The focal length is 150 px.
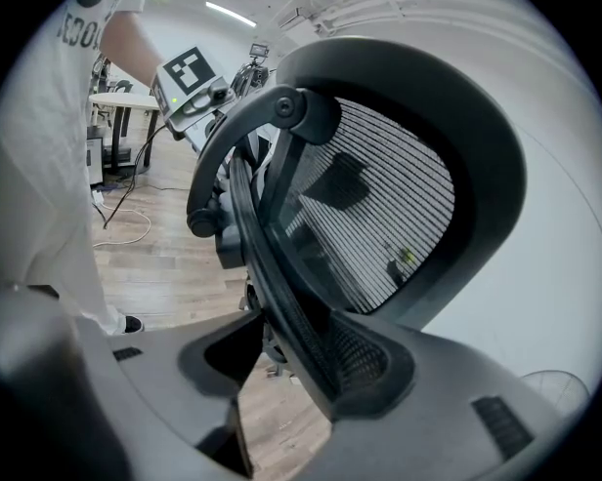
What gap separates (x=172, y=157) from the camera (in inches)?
55.48

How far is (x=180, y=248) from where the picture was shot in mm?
881

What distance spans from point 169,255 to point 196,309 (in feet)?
1.403

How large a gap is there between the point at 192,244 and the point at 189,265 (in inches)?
7.58

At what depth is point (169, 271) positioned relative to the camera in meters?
0.740

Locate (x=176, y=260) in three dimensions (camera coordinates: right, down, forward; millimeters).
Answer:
(-847, 146, 811)

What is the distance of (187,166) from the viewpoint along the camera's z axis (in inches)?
58.57

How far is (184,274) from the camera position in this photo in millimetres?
795

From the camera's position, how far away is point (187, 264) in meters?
0.846

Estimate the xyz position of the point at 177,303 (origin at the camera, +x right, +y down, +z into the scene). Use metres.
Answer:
(-0.724, 0.382, 0.669)

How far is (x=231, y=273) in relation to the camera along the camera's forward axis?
101.5cm

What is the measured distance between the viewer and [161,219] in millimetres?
902

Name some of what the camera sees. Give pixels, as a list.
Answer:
- backrest (374, 214)
